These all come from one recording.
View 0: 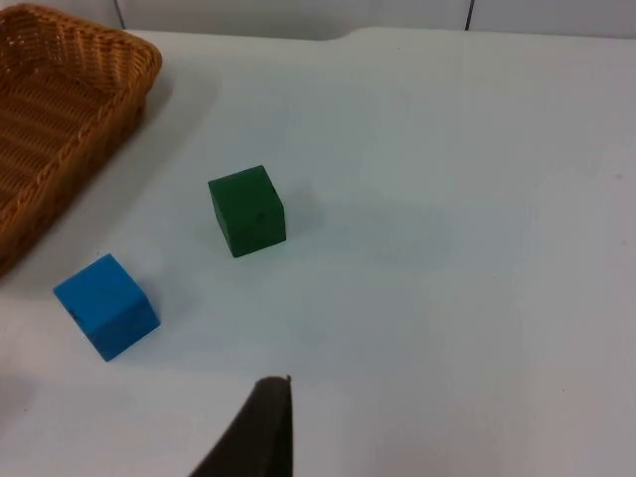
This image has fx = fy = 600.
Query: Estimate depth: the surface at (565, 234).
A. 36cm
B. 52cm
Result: B.
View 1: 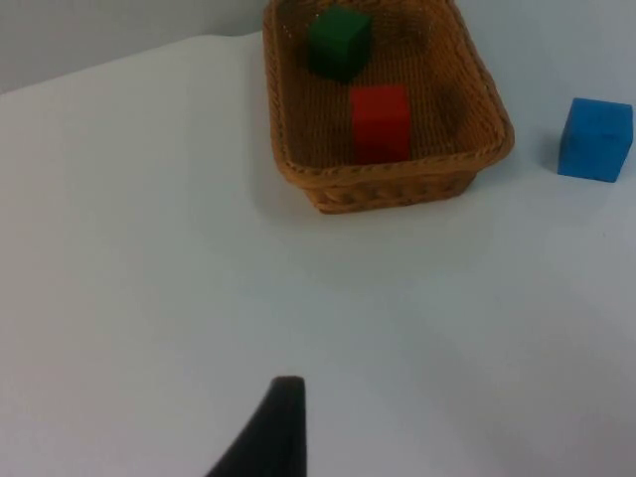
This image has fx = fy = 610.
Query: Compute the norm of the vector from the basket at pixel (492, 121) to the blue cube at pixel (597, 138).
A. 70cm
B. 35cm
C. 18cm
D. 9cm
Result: D.
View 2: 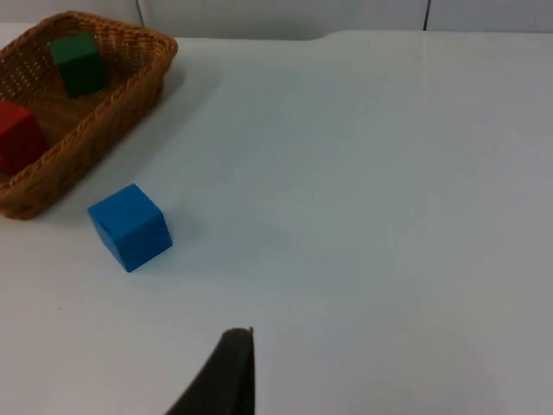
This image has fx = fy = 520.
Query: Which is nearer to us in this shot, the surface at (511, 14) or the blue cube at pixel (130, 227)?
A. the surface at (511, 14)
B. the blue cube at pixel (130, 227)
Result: B.
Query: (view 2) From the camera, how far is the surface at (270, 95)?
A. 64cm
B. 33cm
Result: A.
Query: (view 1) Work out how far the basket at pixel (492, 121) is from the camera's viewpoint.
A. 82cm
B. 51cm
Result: B.
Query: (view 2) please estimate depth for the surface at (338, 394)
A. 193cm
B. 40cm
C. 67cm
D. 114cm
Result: B.
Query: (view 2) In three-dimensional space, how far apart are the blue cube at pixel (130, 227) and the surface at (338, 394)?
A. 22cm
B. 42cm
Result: A.
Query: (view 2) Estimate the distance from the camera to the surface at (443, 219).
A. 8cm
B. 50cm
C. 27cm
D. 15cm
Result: B.
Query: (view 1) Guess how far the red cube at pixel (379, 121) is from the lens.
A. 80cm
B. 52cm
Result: B.
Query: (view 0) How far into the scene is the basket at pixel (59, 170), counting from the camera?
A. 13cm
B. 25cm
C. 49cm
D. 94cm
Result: C.
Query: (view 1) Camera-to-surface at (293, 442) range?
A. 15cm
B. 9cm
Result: B.
